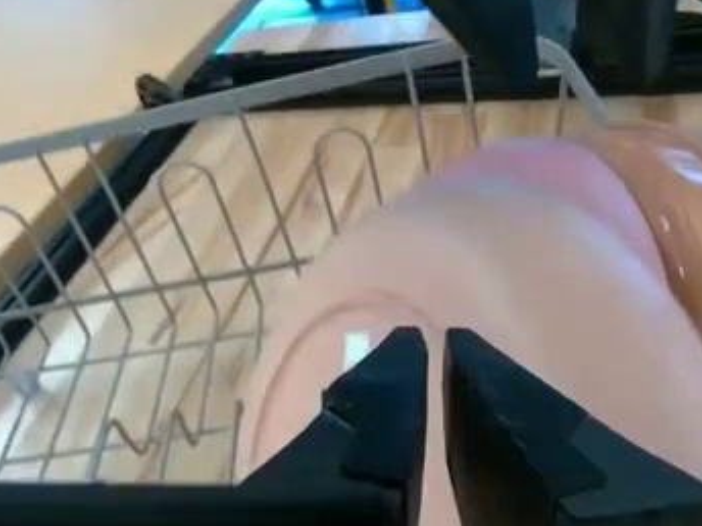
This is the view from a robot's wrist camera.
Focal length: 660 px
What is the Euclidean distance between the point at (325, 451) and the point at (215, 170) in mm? about 492 millimeters
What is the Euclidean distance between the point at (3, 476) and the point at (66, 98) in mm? about 503 millimeters
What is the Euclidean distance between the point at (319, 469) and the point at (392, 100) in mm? about 507 millimeters
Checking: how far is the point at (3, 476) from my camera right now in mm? about 354 millimeters
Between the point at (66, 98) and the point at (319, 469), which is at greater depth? the point at (66, 98)
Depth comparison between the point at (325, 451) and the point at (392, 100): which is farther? the point at (392, 100)
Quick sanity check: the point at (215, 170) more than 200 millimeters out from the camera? yes
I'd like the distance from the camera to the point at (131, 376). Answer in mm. about 389 millimeters
